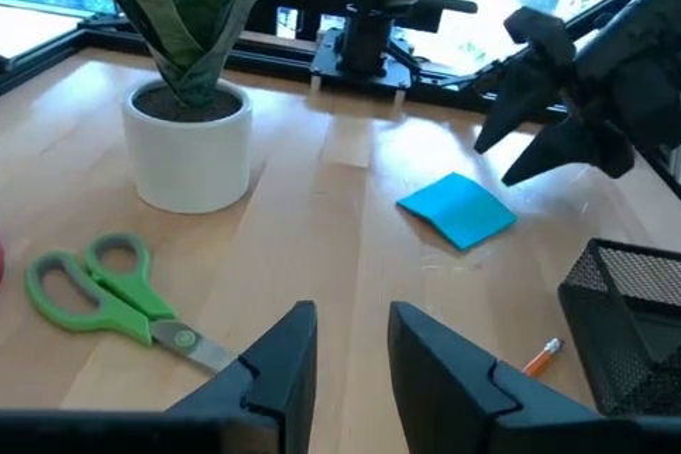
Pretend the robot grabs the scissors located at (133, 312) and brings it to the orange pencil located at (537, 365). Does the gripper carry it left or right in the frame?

right

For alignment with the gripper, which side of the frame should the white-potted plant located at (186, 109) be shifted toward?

right

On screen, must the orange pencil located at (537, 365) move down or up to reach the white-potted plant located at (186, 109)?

up

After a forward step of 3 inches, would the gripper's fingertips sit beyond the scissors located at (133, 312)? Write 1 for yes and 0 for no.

0

